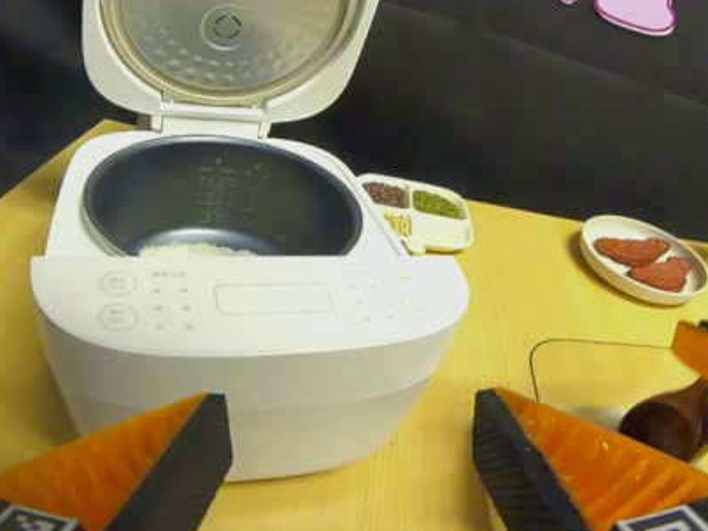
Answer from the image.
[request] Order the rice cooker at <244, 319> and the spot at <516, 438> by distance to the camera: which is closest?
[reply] The spot at <516, 438> is nearer the lens.
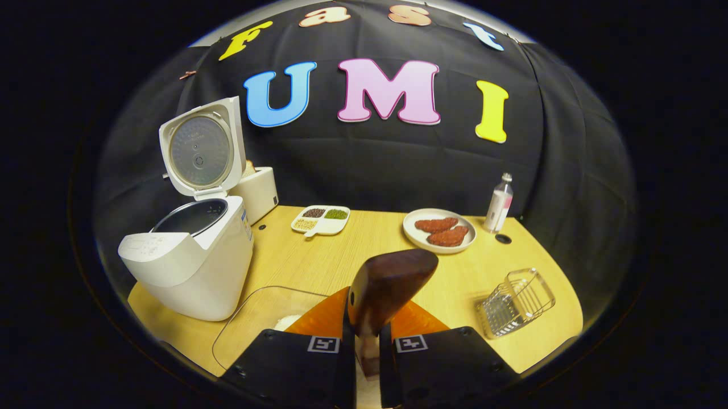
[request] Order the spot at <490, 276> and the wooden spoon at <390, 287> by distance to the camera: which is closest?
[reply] The wooden spoon at <390, 287> is nearer the lens.
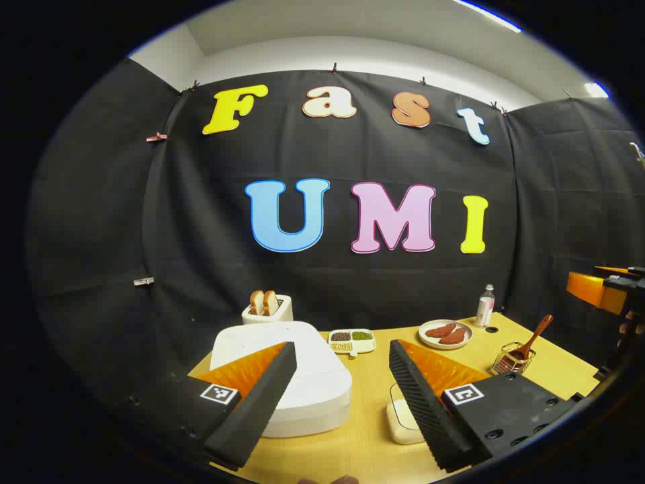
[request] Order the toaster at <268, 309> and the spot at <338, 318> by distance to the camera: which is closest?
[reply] The toaster at <268, 309> is nearer the lens.
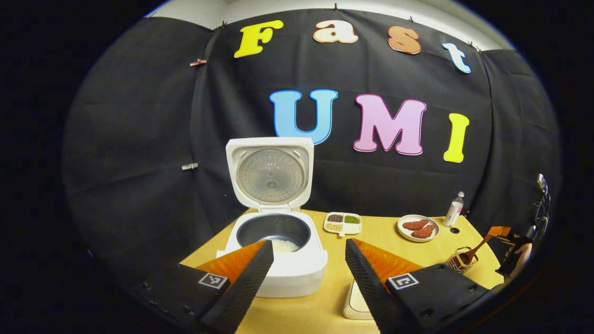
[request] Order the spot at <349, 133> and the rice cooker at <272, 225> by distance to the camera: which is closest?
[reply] The rice cooker at <272, 225> is nearer the lens.
